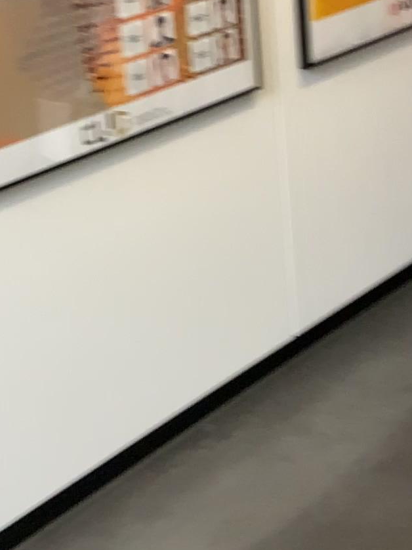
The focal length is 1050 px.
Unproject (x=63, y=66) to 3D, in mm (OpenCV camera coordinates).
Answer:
(-300, -436, 2168)

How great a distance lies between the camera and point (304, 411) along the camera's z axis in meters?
2.83

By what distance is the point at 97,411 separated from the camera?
2.55m

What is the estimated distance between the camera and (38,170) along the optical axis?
7.25ft

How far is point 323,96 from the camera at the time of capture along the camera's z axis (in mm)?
2902

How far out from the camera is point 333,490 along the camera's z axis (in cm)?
254

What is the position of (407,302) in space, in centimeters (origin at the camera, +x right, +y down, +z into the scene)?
(62, 8, 332)

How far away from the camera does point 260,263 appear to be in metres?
2.86

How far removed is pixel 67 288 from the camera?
236 cm

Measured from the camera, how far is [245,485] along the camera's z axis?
102 inches

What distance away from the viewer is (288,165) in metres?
2.86
